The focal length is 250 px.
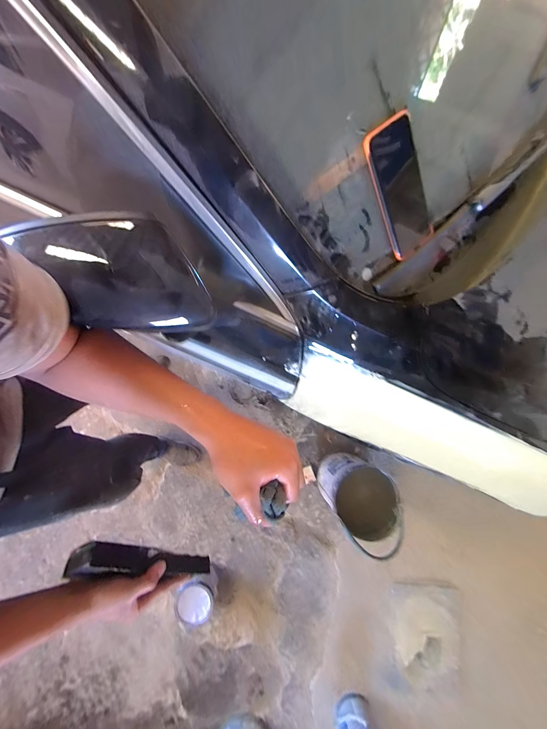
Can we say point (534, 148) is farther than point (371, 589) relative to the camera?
No

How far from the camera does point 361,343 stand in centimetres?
40.1

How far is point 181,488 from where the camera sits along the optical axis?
1.282 meters

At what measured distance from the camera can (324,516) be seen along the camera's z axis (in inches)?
51.12

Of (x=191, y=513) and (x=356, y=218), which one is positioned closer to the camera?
(x=356, y=218)

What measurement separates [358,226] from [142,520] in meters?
1.521

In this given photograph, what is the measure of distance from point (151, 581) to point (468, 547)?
148.9 centimetres

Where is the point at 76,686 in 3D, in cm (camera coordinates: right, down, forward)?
(-89.8, 146.5, 115.8)

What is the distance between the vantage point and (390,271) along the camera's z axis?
38.2 cm

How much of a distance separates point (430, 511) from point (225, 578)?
1.073 m

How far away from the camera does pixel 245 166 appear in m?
0.266

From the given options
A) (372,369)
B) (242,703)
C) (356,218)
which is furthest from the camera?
(242,703)

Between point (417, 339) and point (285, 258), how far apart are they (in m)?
0.237

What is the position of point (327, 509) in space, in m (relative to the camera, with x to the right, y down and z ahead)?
(0.274, 0.743, 1.300)

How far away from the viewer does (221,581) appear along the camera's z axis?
3.965 feet

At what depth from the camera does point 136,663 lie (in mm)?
1170

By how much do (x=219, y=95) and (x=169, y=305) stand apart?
210mm

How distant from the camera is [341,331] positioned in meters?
0.395

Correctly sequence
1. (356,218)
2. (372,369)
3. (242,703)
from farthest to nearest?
1. (242,703)
2. (372,369)
3. (356,218)

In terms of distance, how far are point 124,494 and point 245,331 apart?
2.132 ft

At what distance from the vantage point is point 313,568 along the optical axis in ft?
4.166

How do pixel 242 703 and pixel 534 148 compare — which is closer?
pixel 534 148

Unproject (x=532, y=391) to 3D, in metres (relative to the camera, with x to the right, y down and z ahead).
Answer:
(0.439, 0.045, 0.432)
